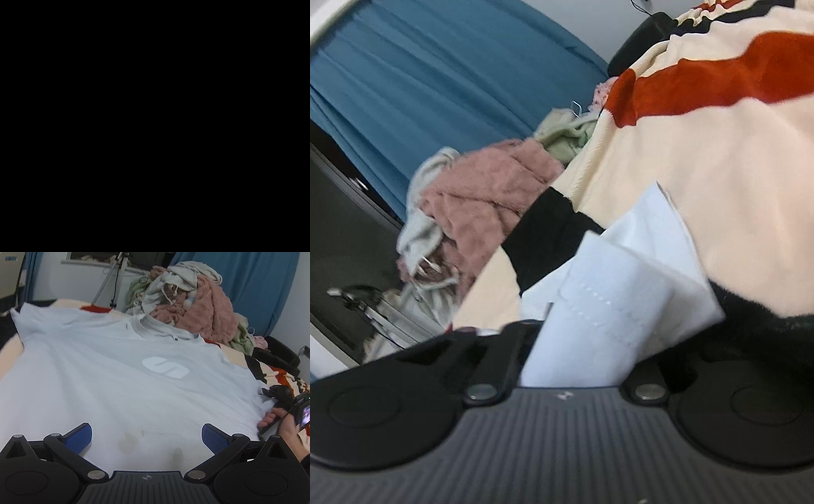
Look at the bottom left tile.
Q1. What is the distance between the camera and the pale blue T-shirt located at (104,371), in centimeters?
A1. 27.6

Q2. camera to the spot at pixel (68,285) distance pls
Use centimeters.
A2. 143.9

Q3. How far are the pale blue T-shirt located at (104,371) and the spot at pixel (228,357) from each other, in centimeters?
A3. 43.7

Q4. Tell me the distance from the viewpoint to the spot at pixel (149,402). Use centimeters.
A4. 24.8

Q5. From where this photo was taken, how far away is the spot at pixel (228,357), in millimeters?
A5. 547

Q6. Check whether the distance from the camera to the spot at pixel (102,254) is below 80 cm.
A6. Nope

